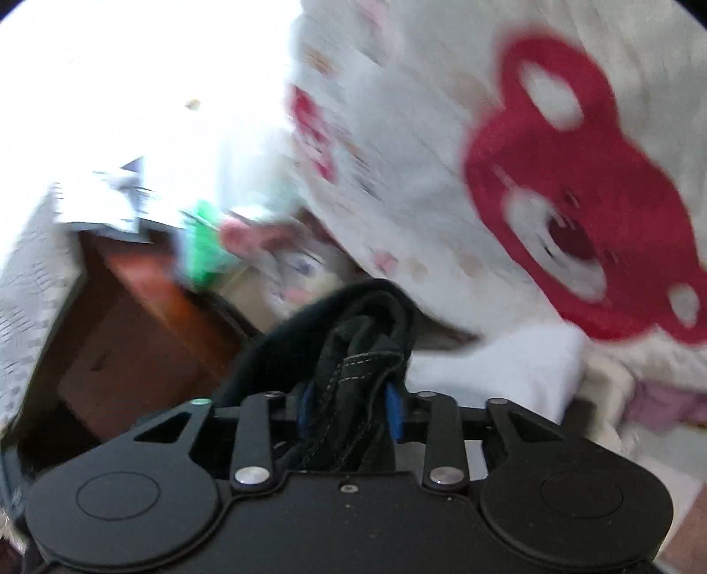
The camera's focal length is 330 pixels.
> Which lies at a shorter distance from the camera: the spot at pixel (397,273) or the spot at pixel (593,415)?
spot at pixel (593,415)
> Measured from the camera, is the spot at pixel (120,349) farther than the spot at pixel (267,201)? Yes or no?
no
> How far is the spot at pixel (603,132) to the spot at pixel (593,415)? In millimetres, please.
193
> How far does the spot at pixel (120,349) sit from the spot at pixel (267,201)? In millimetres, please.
457
